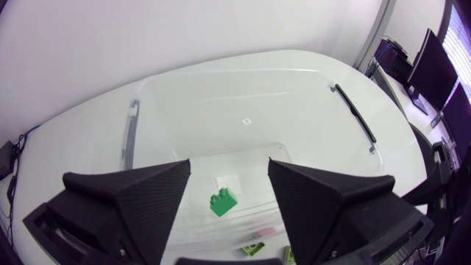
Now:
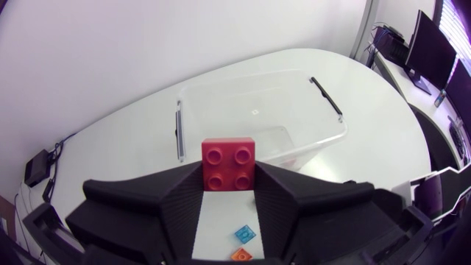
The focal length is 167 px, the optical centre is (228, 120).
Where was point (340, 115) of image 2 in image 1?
[373, 144]
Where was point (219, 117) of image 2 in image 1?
[196, 127]
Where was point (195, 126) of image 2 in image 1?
[159, 139]
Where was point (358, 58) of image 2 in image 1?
[361, 69]
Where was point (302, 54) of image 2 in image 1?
[303, 56]
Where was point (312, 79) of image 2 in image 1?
[336, 86]
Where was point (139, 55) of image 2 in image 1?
[109, 36]
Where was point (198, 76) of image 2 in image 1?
[178, 69]
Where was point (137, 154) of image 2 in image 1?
[93, 163]
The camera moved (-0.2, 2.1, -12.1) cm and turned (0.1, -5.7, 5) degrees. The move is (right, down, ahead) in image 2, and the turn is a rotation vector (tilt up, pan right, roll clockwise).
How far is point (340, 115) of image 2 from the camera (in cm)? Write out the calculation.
Match in image 1: (373, 144)
Lens distortion: too large to triangulate
Depth ≈ 25.0 cm
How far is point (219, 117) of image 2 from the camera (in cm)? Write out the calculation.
Match in image 1: (196, 127)
Lens distortion: small
With the camera's turn undone = (196, 127) rotated by (-0.1, 5.7, -5) degrees = (214, 129)
Shift in y = 129 − 117 = 12 px
Pixels from centre = 129 − 120 = 9 px
Depth = (focal length × move down − pixels from centre × move ahead) ÷ shift = (167 × 2.1 − 9 × (-12.1)) ÷ 12 = (350.7 − (-108.9)) ÷ 12 = 459.6 ÷ 12 = 38.3 cm
